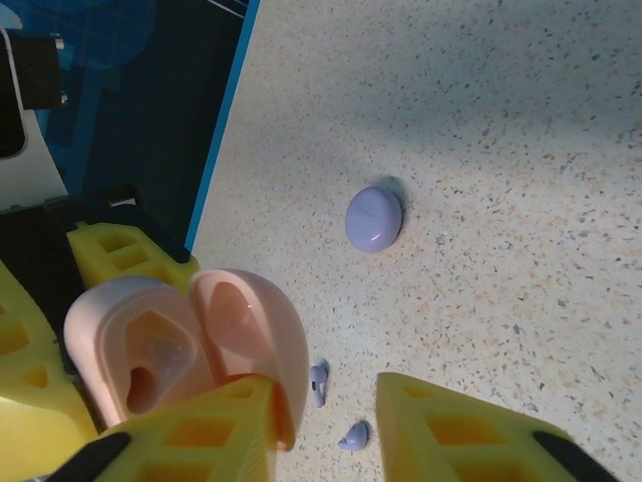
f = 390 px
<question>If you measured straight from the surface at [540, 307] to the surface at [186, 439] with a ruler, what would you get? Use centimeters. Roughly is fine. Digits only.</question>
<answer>19</answer>
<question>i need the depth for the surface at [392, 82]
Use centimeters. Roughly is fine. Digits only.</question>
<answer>31</answer>
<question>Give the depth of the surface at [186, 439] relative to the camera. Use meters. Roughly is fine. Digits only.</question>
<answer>0.07</answer>
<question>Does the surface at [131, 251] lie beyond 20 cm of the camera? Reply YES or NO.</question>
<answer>NO.</answer>
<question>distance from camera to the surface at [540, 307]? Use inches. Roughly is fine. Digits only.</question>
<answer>8</answer>
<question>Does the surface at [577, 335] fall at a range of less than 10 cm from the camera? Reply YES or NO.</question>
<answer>NO.</answer>
